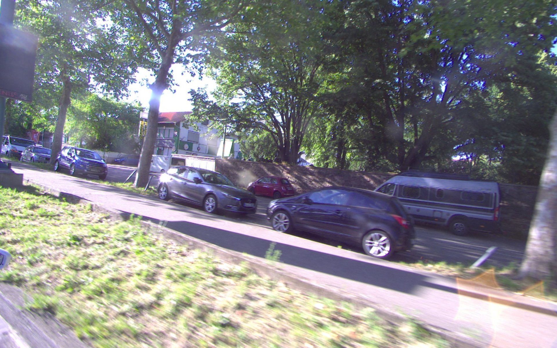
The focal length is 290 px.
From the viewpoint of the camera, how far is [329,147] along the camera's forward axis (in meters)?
32.6

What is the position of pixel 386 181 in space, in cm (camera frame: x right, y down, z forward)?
(558, 0, 1499)

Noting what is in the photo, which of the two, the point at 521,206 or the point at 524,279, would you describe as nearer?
the point at 524,279

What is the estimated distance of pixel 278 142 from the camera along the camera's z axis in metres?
29.0

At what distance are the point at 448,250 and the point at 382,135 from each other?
11921 mm

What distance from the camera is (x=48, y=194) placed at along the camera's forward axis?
25.3ft

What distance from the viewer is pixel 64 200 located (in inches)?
277

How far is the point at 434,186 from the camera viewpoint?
13744mm

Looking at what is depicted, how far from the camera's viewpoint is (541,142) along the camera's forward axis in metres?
16.2

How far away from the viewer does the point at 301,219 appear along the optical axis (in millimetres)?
7184

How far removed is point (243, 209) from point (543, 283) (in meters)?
7.27

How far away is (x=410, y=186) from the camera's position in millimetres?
14287

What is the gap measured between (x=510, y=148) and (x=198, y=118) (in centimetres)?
2008

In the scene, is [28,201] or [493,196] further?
[493,196]

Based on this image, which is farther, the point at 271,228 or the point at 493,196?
the point at 493,196

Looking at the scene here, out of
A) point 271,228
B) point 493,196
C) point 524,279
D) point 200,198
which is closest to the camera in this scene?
point 524,279

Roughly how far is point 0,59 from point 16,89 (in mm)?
800

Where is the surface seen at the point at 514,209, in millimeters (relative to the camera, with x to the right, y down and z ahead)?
(11435, 1282, 13941)

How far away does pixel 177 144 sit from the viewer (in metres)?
41.5

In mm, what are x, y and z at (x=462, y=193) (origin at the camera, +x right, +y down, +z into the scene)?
(8329, 535, 13060)

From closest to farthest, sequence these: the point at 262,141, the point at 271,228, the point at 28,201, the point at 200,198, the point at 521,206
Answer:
the point at 28,201 < the point at 271,228 < the point at 200,198 < the point at 521,206 < the point at 262,141

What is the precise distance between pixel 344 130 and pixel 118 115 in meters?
32.3

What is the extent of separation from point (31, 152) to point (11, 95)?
16439 millimetres
